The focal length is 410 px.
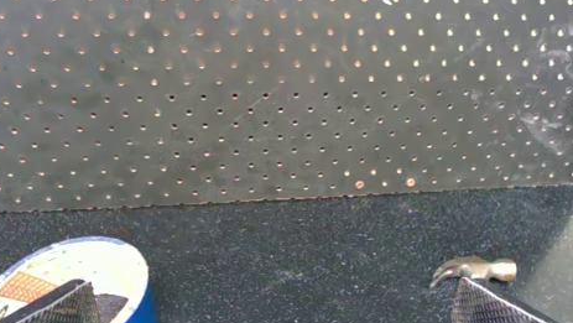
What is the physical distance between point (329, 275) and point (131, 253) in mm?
145

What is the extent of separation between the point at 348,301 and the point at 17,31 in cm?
31.2

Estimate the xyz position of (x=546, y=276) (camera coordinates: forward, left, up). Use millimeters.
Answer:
(313, -199, -88)

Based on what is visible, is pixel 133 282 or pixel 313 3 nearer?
pixel 133 282

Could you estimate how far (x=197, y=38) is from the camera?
31.3cm

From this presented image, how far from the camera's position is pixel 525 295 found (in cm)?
29.7

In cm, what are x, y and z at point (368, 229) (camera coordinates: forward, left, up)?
(35.8, -7.1, -6.0)

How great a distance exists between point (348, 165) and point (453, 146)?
10.2 cm

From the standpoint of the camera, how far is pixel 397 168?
39.2 cm

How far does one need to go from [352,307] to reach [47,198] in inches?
11.07

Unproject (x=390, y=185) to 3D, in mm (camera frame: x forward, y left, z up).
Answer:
(399, -101, -23)

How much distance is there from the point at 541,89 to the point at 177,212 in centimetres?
35.1

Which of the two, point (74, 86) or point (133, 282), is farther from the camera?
point (74, 86)

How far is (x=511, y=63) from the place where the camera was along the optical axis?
0.356m

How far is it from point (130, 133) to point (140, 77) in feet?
0.166

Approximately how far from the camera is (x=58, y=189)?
35.7cm

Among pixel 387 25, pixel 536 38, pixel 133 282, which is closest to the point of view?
pixel 133 282

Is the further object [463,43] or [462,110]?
[462,110]

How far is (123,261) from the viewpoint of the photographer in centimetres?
26.1

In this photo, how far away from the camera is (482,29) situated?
338mm

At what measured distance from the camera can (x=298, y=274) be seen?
0.308m

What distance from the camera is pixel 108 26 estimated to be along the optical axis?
30.1cm

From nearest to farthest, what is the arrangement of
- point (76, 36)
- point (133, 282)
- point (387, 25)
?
point (133, 282)
point (76, 36)
point (387, 25)
